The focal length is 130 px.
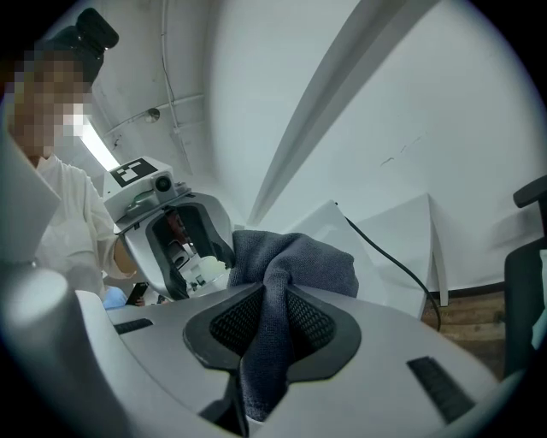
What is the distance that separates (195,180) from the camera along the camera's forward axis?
2.607 metres

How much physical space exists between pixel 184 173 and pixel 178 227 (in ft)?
10.879

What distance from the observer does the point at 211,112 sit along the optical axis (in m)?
1.335

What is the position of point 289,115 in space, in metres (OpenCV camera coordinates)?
(0.097, -0.601, 0.622)

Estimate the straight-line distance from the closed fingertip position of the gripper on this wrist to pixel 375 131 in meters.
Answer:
0.774

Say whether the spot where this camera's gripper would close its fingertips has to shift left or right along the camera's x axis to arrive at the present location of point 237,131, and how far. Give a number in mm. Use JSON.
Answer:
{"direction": "left", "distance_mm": 346}

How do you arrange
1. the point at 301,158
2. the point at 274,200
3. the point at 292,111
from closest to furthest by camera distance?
the point at 292,111 → the point at 301,158 → the point at 274,200

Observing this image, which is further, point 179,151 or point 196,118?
point 179,151

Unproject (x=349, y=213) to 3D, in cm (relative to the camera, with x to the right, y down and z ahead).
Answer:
(53.3, -4.9, 81.0)

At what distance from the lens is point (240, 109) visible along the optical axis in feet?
2.969

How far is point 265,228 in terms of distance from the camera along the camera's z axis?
2257mm

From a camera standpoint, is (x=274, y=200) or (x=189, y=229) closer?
(x=189, y=229)

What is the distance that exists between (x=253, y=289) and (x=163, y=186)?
0.491ft

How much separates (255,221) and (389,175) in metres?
2.231

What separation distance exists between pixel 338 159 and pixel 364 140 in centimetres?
19.2

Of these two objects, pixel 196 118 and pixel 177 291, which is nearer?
pixel 177 291

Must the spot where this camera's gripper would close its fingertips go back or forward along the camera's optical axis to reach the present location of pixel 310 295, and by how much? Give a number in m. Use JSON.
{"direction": "back", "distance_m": 0.022}

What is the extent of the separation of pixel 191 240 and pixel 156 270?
3.48 inches

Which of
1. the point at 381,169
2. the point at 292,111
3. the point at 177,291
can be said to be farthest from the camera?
the point at 292,111

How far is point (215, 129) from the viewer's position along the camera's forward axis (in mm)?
1492

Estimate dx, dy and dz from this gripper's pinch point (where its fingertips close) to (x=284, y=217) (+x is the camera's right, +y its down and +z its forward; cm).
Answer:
(15.0, -8.6, 145.1)

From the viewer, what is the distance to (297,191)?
1147 millimetres

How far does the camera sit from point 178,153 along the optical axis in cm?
208.5

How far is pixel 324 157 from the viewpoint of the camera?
0.764 meters

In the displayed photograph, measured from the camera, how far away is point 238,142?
1205 mm

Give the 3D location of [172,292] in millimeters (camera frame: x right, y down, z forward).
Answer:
(-62, 45, 62)

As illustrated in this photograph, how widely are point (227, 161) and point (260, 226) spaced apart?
1261 millimetres
